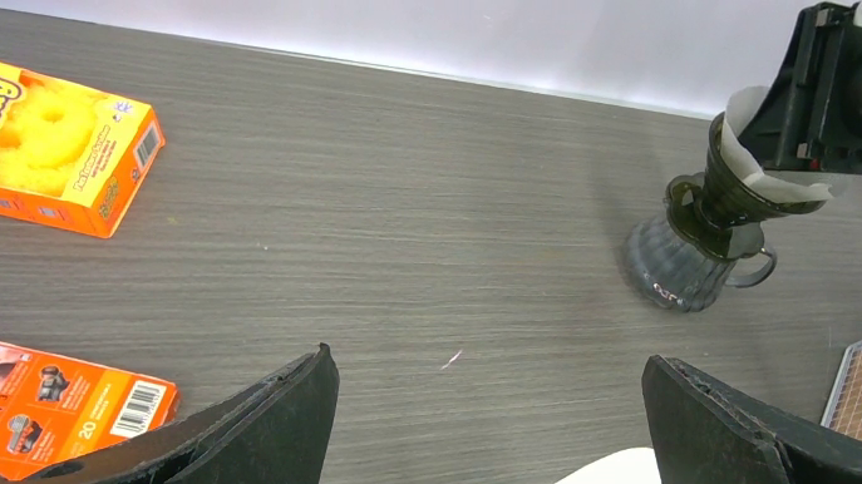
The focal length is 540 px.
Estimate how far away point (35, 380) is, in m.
0.325
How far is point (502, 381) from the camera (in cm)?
45.1
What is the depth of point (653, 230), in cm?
52.5
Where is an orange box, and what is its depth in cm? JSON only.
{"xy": [67, 149], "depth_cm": 38.0}
